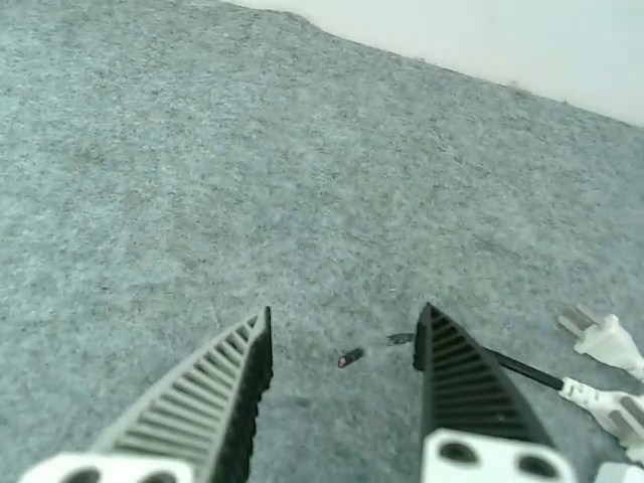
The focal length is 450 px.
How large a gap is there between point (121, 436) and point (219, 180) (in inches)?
7.42

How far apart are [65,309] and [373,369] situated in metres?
0.138

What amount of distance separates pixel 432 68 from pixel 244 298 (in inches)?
10.16

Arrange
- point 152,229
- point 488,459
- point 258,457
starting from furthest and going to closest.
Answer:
point 152,229
point 258,457
point 488,459

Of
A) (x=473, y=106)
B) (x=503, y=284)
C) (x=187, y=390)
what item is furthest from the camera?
(x=473, y=106)

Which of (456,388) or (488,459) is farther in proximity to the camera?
(456,388)

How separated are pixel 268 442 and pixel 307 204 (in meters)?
0.127

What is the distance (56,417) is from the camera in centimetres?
17.2

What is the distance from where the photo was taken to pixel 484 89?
0.365 m

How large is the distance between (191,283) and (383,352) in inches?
3.79

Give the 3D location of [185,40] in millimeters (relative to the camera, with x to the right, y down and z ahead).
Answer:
(-96, -144, 326)

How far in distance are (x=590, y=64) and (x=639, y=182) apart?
0.324ft

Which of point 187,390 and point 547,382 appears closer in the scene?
point 187,390

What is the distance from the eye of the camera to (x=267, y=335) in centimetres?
12.0

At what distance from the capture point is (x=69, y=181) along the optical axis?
238 mm

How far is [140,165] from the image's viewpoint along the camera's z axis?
252 millimetres

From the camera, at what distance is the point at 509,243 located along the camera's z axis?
27.0 centimetres

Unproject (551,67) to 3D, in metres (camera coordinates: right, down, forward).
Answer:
(0.182, -0.137, 0.358)

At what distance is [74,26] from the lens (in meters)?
0.314

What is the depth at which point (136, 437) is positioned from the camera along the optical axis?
8.1 centimetres

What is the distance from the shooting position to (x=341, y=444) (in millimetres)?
186

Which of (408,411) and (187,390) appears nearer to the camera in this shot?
(187,390)

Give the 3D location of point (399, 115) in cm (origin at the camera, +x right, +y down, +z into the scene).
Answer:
(5.7, -9.0, 32.2)
